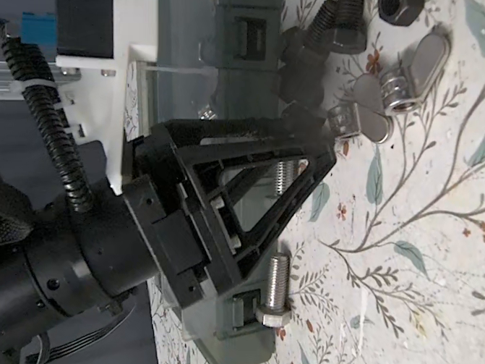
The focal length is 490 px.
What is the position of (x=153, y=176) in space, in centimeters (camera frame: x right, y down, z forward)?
(-4.3, -0.2, 24.6)

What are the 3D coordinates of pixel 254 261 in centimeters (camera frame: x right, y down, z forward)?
(0.7, 3.7, 24.1)

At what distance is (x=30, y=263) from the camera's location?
9.57 inches

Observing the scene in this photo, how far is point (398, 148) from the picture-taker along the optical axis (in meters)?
0.25

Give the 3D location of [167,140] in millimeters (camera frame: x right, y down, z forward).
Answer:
(-37, -19, 252)

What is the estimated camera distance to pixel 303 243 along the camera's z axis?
347 millimetres

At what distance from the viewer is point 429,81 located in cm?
22.4

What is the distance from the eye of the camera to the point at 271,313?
0.36 m

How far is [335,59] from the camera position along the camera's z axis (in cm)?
29.7

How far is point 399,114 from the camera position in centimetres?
24.5

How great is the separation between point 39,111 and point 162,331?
56.4cm

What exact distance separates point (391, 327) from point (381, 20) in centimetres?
15.7

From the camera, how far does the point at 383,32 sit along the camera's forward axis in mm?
255

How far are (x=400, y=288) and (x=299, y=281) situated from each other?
11.0cm

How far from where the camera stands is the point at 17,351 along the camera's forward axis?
0.859 ft

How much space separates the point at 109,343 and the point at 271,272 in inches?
22.57
